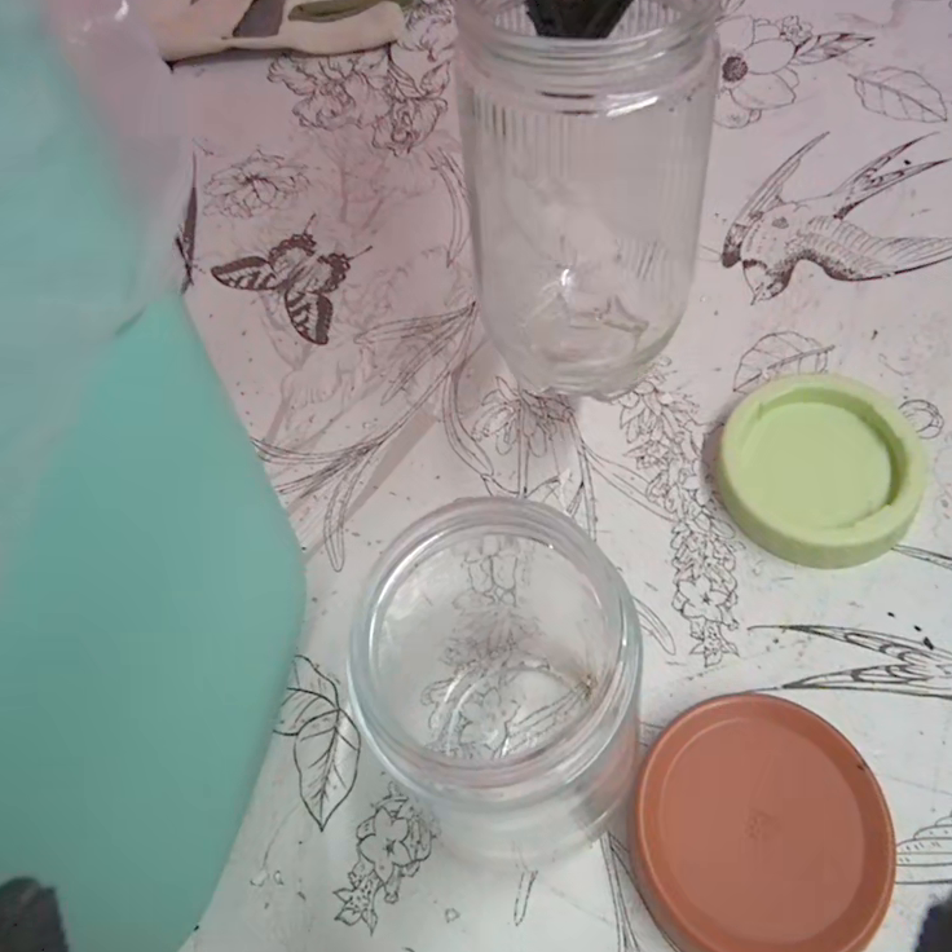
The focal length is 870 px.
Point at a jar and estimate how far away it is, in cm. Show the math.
Pixel: (590, 119)
Endpoints: (466, 174), (705, 169)
Apparent span = √((705 - 466)² + (174 - 169)²) = 239 px
Physical span ≈ 7.7 cm
Distance from the camera = focal length × physical span / apparent span = 870 × 7.7 / 239 = 28.0 cm
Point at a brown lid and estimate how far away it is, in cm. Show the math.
Pixel: (762, 825)
Endpoints: (635, 841), (893, 841)
Apparent span = 893 - 635 = 258 px
Physical span ≈ 8.0 cm
Distance from the camera = focal length × physical span / apparent span = 870 × 8.0 / 258 = 27.0 cm
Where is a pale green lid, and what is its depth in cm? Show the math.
Pixel: (823, 465)
Endpoints: (721, 437), (918, 503)
Apparent span = √((918 - 721)² + (503 - 437)²) = 208 px
Physical span ≈ 7.9 cm
Distance from the camera = focal length × physical span / apparent span = 870 × 7.9 / 208 = 33.0 cm
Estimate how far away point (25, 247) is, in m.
0.155
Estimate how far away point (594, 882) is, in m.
0.293
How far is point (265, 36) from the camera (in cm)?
58.1
